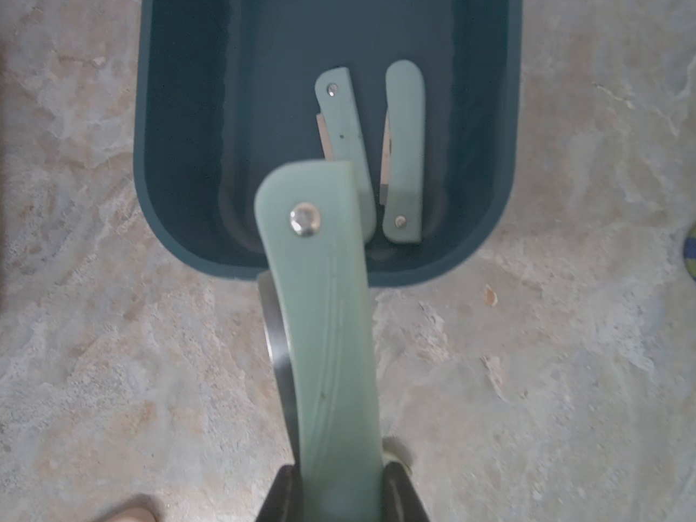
(1) How far away does the spot at pixel [369, 12] sit from the point where this was shot?
Solution: The spot at pixel [369, 12] sits about 0.22 meters away.
(2) Would the spot at pixel [639, 153] be more than 0.5 meters from the camera in this shot? Return a boolean.
Solution: false
(3) What's the distance from my viewpoint to the spot at pixel [657, 169]?
Solution: It's 0.21 meters away.
